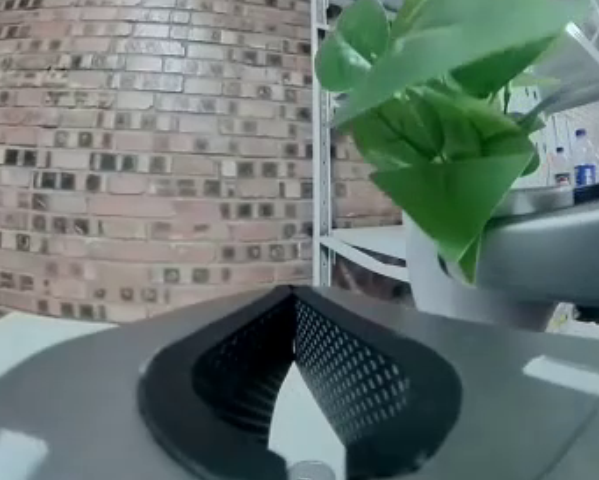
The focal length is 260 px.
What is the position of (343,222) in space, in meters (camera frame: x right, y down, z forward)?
(0.141, -0.053, 0.853)

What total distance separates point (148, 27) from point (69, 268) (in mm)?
754

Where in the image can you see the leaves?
(452,120)

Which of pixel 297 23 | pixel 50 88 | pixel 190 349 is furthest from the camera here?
pixel 297 23

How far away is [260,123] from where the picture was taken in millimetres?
723

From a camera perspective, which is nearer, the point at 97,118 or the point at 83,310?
the point at 97,118

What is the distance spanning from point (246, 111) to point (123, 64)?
1.334ft

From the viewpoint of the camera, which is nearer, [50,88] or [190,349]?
[190,349]

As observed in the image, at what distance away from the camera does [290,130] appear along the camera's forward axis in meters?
0.75

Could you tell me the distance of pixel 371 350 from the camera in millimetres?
76

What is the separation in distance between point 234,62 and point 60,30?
1.956 feet

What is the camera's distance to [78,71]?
0.53 m

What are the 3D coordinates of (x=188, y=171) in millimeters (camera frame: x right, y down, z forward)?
(-309, -179, 683)

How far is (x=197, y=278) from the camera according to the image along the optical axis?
736mm

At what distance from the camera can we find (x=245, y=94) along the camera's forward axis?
693mm

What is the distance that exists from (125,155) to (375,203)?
2.585ft

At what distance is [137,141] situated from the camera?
626 millimetres

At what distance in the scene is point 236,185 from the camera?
73.0 centimetres
